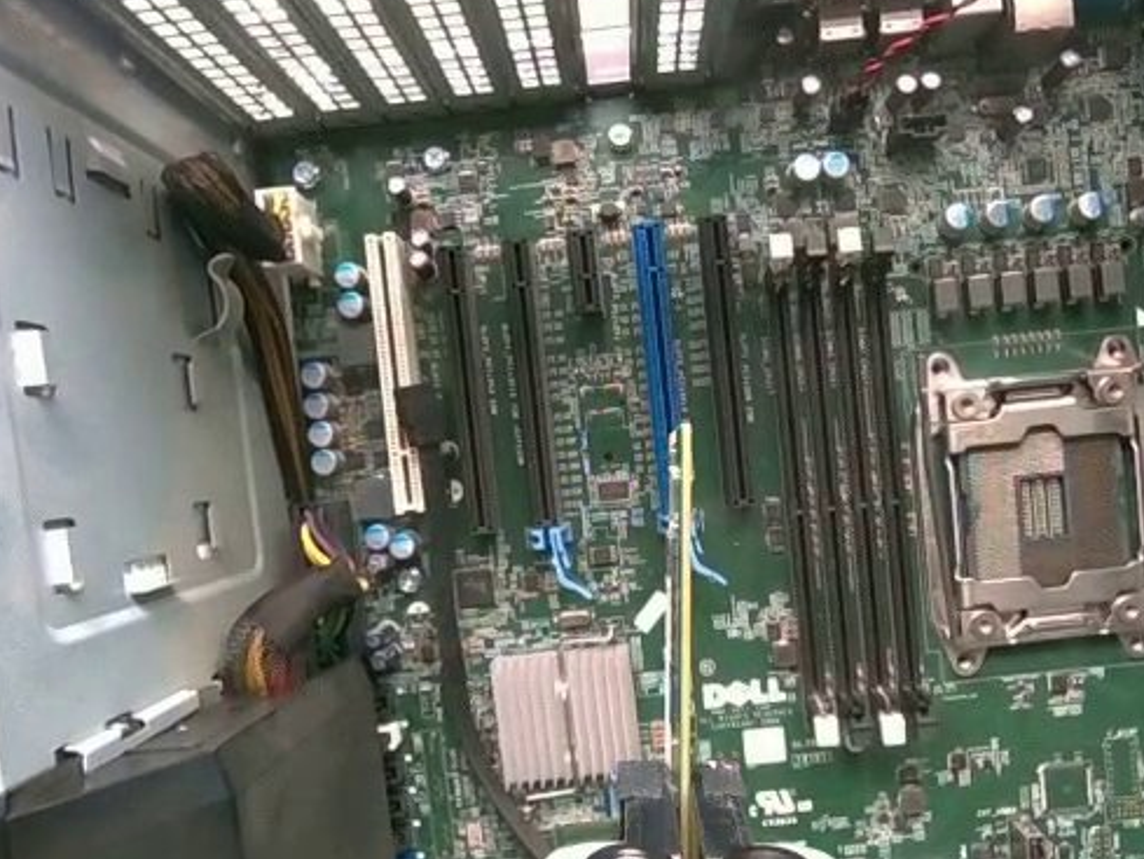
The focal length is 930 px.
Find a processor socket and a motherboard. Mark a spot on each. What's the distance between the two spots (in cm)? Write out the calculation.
Processor socket: pixel (1042, 523), depth ~ 29.0 cm
Motherboard: pixel (906, 289), depth ~ 28.9 cm
Difference across the image ~ 8.5 cm
Depth difference = 29.0 - 28.9 = 0.1 cm
Total distance = sqrt(difference across the image**2 + depth difference**2) = sqrt(8.5**2 + 0.1**2) = 8.5 cm
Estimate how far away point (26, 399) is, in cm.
17.3
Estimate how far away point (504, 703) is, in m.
0.29
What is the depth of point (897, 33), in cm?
27.2
